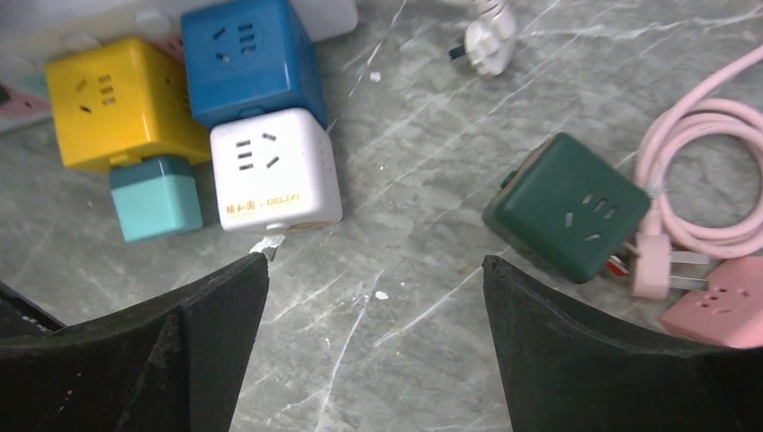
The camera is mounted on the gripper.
The blue plug cube near (155, 195) is located 5.9 inches from the end effector's fingertips.
From where the picture was taken, the yellow cube near (118, 87) is about 8.2 inches away.
Taken left-right from the claw, the white power strip near (51, 29) is located 6.5 inches to the left.
From the hand's current position, the yellow cube near (118, 87) is to the left.
